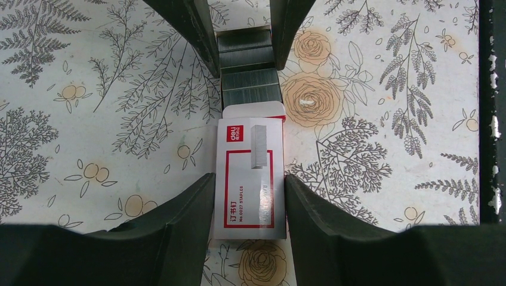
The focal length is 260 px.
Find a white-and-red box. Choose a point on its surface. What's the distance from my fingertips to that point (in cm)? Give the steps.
Where the fingertips would meet: at (250, 178), depth ≈ 14.9 cm
White-and-red box: at (250, 217), depth ≈ 13.5 cm
Forward = object depth - fingertip depth = 13.5 - 14.9 = -1.4 cm
Right of the fingertips ≈ 0.0 cm
Down from the fingertips ≈ 1.9 cm
Straight-line distance = √(forward² + right² + down²) = √((-1.4)² + 0.0² + 1.9²) = 2.4 cm
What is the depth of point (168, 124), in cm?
16.6
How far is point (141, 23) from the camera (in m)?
0.190
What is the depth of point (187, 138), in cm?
16.3
